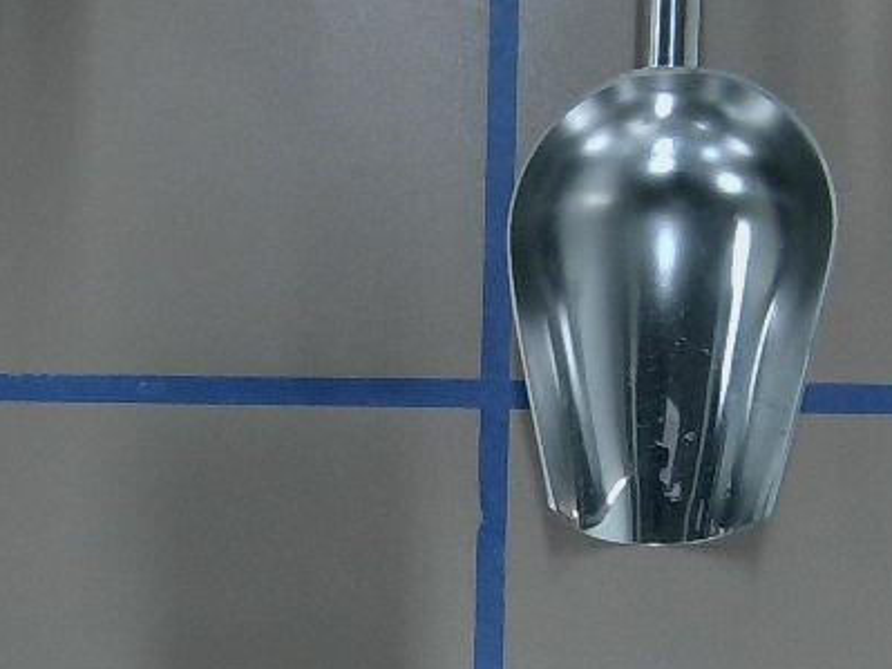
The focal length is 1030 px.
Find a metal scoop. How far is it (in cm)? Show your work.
Position in the image: (674, 305)
Endpoints: (510, 218), (834, 218)
Size in pixels = 834 − 510 = 324 px
Physical size ≈ 9.5 cm
Distance from the camera = focal length × physical size / size in pixels = 1030 × 9.5 / 324 = 30.2 cm
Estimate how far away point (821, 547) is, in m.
0.340
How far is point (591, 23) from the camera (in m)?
0.354
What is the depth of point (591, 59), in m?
0.353
